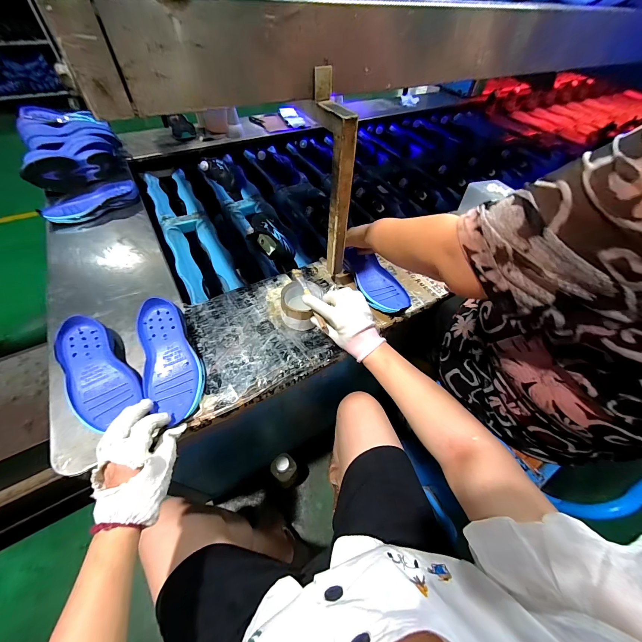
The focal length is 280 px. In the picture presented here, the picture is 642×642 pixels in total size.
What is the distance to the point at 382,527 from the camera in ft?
1.369

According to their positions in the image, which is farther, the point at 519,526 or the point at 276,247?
the point at 276,247

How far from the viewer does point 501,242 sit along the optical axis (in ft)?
0.984

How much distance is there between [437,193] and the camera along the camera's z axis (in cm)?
86.3

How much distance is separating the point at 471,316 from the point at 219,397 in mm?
477

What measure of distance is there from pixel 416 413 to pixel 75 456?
1.574 feet

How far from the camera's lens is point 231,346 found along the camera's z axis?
0.494 meters

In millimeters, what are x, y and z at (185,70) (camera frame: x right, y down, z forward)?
(-144, -266, 294)

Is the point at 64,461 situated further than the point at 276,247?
No

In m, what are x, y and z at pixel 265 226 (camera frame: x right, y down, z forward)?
(-0.146, -0.246, 0.723)

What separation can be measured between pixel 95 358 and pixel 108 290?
18.2 centimetres

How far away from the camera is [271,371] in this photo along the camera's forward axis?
1.513ft

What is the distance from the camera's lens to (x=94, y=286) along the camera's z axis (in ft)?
1.882

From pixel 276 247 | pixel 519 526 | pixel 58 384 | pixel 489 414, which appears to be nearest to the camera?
pixel 519 526

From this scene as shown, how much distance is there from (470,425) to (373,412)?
245 millimetres

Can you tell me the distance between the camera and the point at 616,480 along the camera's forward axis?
58.3 cm

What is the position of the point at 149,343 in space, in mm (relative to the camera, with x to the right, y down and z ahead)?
(-285, 38, 460)

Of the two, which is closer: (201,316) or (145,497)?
(145,497)

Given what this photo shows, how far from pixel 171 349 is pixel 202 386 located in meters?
0.088

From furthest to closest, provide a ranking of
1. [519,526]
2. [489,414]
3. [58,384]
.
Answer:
[489,414]
[58,384]
[519,526]

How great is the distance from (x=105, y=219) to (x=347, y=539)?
86.0 cm

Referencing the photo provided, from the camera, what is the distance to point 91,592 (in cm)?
27.5

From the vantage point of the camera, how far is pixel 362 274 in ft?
1.995
